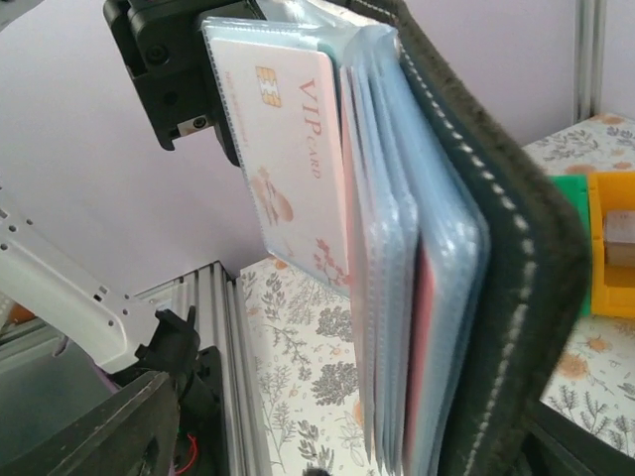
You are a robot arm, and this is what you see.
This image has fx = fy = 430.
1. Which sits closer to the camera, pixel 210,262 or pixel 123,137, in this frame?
Pixel 123,137
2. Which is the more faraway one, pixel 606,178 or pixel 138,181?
Pixel 138,181
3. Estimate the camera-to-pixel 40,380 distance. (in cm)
Approximately 67.2 cm
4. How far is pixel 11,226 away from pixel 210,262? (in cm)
Approximately 42.8 cm
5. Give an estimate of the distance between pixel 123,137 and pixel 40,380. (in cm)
Approximately 41.2 cm
